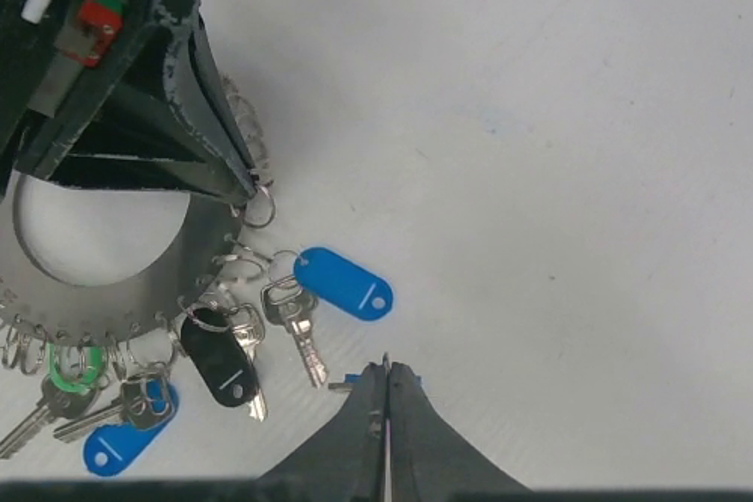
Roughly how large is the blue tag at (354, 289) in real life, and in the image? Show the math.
Actual size ≈ 4.9 cm
Opposite edges: (297, 257), (390, 310)
Apparent size = √((390 - 297)² + (310 - 257)²) = 107 px
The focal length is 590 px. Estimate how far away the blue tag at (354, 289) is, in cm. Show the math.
Distance = focal length × actual size / apparent size = 590 × 4.9 / 107 = 27.0 cm
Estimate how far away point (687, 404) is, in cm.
26.4
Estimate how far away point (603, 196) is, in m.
0.28
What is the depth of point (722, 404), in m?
0.26
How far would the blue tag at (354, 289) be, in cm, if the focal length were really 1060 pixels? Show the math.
Distance = focal length × actual size / apparent size = 1060 × 4.9 / 107 = 48.5 cm
